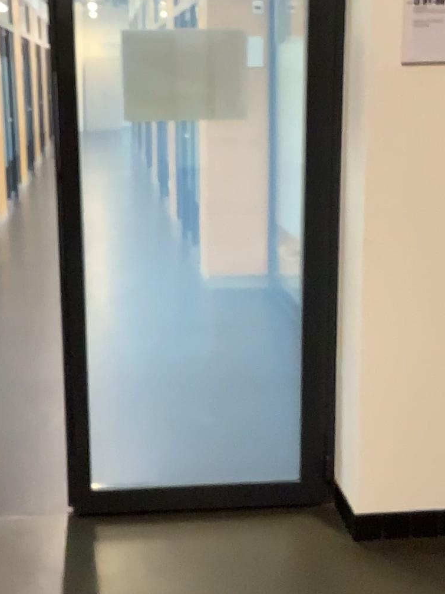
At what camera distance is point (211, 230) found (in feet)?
10.6

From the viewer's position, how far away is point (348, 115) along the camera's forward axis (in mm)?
3131

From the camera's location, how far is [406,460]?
326 cm

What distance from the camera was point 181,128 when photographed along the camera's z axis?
10.4ft

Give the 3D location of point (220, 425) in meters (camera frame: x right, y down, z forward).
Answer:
(-0.01, 0.47, 3.50)

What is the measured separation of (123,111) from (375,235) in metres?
0.92

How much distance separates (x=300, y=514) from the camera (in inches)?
137

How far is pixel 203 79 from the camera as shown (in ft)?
10.3

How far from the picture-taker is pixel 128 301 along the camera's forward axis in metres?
3.27

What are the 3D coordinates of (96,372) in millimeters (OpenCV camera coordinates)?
(-444, 266, 3353)

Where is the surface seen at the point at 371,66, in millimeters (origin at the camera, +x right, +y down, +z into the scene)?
(456, -708, 2930)

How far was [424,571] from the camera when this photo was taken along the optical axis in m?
3.08

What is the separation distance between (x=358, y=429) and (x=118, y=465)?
91cm

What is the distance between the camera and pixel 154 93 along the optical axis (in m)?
3.13
